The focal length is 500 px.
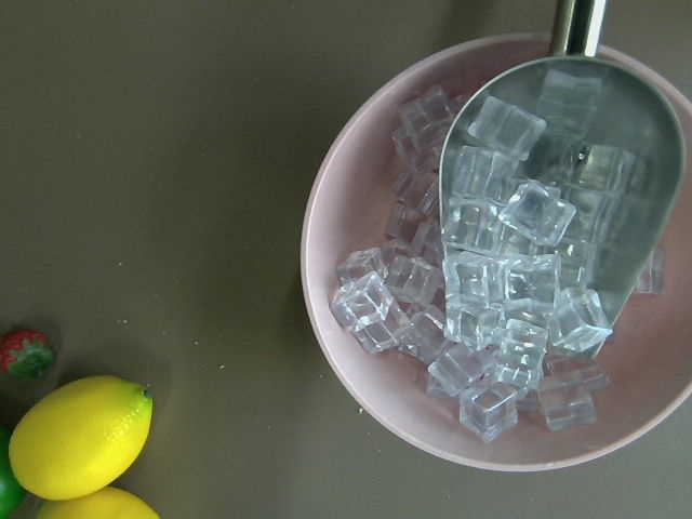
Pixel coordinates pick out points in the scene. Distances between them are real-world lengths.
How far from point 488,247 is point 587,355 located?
0.073m

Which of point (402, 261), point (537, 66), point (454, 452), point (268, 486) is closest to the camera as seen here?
point (537, 66)

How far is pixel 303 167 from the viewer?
0.328 m

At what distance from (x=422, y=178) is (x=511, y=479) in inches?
8.47

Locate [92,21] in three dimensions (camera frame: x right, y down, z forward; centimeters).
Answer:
(-16.7, -15.5, 32.6)

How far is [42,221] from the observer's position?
341 millimetres

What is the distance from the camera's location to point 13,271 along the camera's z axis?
0.346 m

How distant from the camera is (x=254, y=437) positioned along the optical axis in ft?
1.141

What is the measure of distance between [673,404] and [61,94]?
39.8 cm

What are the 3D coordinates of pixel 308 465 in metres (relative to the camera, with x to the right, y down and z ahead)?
(-0.027, 0.144, 0.348)

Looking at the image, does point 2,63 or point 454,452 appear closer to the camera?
point 454,452

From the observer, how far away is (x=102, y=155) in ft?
1.098

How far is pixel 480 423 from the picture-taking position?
0.256 meters

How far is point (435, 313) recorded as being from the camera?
0.891 feet

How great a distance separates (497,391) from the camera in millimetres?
256

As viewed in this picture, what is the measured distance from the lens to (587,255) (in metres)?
0.237

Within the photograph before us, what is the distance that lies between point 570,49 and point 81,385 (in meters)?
0.328

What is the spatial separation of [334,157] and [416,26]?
14.0 centimetres

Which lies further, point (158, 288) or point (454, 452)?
point (158, 288)

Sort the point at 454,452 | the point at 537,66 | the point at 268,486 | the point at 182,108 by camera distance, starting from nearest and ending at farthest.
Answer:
the point at 537,66 → the point at 454,452 → the point at 182,108 → the point at 268,486

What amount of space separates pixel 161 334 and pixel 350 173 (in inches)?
7.25

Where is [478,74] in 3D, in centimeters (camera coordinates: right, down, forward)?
(6.4, -9.0, 24.4)

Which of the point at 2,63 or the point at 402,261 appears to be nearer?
the point at 402,261
